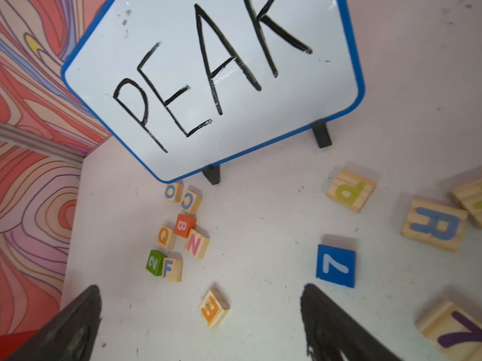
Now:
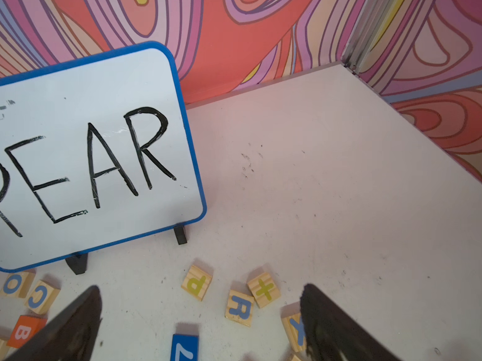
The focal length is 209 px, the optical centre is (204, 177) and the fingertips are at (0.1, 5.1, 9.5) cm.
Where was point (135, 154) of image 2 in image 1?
[252, 28]
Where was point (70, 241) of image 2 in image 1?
[203, 153]
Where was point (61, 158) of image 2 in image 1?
[180, 64]
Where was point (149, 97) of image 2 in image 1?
out of view
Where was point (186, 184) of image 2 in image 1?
[329, 56]
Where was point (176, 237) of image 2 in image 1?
[316, 139]
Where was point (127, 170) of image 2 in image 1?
[244, 57]
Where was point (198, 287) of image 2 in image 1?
[352, 196]
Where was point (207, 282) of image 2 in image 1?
[368, 190]
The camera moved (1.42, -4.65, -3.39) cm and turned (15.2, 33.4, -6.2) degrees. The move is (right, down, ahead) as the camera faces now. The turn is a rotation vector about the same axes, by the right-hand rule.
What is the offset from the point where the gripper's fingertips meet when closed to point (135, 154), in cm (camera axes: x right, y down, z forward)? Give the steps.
In image 1: (252, 28)
Lens distortion: small, but non-square pixels can throw off triangulation
Depth by eye ≈ 24.3 cm
Right of the camera = (x - centre x) × depth / focal length = (135 - 204) × 24.3 / 209 = -8.0 cm
Down from the camera = (y - centre y) × depth / focal length = (154 - 177) × 24.3 / 209 = -2.7 cm
Offset = (right, down, depth) - fingertips = (-8.0, -2.7, 24.3) - (0.1, 5.1, 9.5) = (-8.1, -7.8, 14.8) cm
Would the fingertips close on that exact spot? no
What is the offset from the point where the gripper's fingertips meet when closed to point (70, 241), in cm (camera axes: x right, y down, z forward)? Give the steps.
In image 1: (203, 153)
Lens distortion: small, but non-square pixels can throw off triangulation
Depth by eye ≈ 28.4 cm
Right of the camera ≈ -18.1 cm
Down from the camera ≈ 8.1 cm
Offset = (right, down, depth) - fingertips = (-18.1, 8.1, 28.4) - (0.1, 5.1, 9.5) = (-18.2, 3.0, 18.9) cm
Would the fingertips close on that exact spot? no
